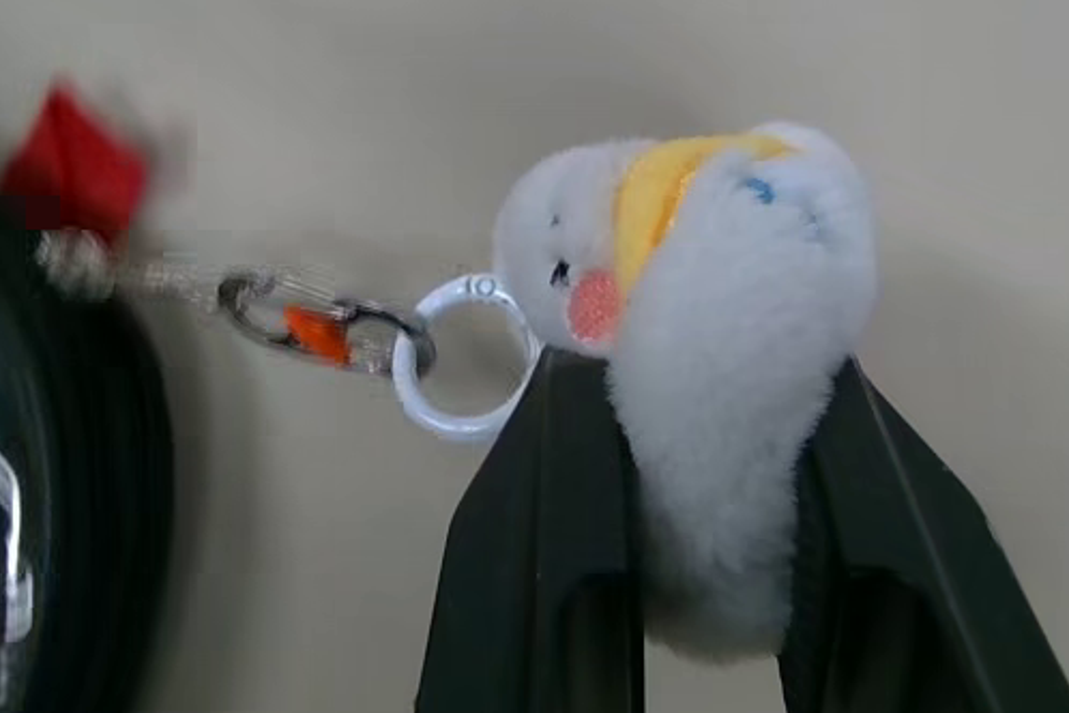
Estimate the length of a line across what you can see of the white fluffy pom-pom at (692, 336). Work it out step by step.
True span ≈ 4.6 cm
Opposite edges: (672, 140), (727, 659)
Span in pixels = √((727 - 672)² + (659 - 140)²) = 522 px
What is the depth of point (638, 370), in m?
0.070
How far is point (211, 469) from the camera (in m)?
0.153
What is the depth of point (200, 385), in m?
0.157
